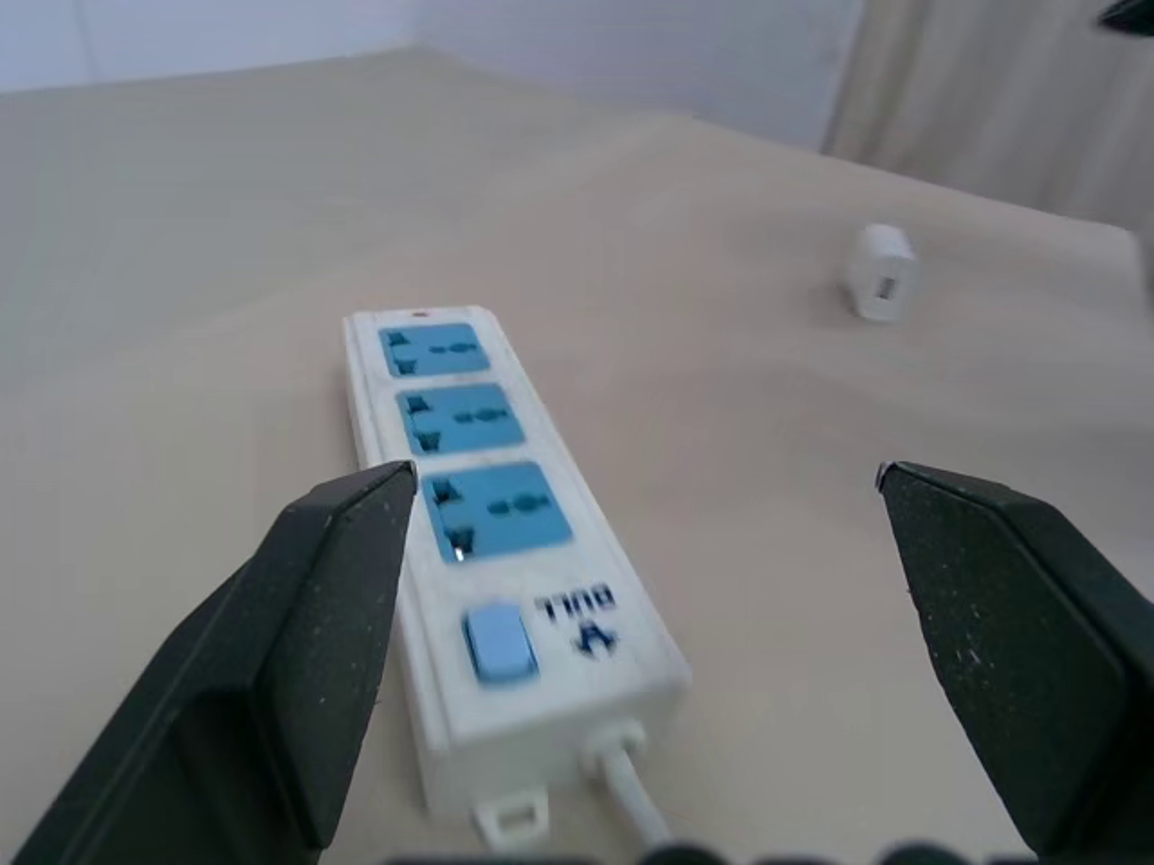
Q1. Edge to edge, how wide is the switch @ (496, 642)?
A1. Side to side, the width of the switch @ (496, 642) is about 13 millimeters.

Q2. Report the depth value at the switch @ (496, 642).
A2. The switch @ (496, 642) is at a depth of 150 millimeters.

